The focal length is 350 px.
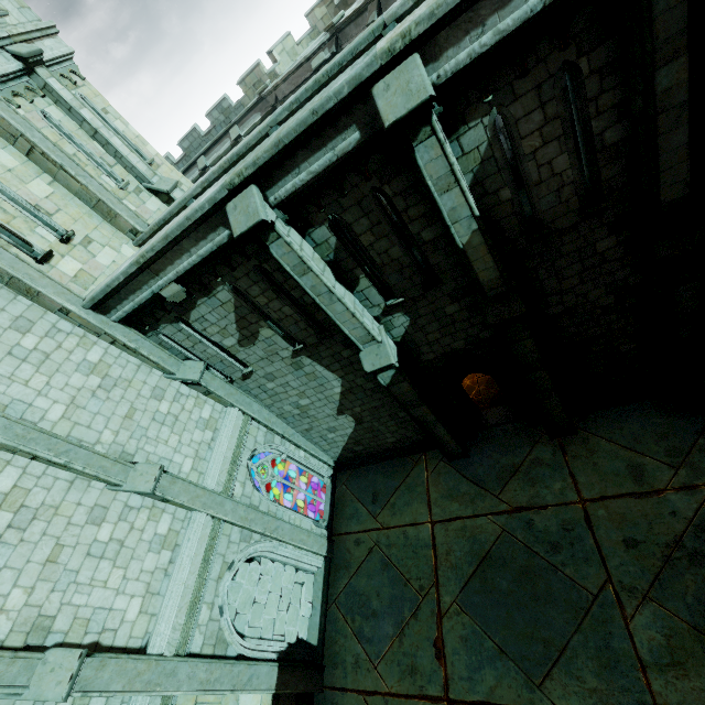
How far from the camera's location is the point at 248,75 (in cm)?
2525

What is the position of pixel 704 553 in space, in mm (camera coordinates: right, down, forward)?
(7496, 4282, 7508)

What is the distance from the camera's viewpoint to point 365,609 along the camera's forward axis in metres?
10.8

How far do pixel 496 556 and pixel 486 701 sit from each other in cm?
300

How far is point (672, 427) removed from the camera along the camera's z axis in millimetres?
9039

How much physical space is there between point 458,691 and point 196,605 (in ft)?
21.7

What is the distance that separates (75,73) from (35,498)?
13.1 meters

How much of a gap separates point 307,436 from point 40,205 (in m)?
10.4

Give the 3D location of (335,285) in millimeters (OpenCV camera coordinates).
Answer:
(-377, -1473, 7789)

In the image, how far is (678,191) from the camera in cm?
583

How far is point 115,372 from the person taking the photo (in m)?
9.11

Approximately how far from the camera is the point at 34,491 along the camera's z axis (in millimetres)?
7035

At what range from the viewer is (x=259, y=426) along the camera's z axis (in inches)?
474

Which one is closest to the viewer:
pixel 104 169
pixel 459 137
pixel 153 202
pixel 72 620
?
pixel 459 137

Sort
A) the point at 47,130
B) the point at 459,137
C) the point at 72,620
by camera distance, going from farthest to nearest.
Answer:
the point at 47,130, the point at 72,620, the point at 459,137

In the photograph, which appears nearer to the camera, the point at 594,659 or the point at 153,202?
the point at 594,659

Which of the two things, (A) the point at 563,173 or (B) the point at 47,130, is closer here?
(A) the point at 563,173

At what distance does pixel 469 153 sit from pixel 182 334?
8198mm

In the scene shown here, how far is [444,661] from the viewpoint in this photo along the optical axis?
8.98m

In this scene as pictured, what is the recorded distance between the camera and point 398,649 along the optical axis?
971 centimetres

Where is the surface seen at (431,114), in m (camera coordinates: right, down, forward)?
(1.16, -3.50, 5.18)

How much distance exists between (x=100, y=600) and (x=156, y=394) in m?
4.66

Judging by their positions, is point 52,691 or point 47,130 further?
point 47,130
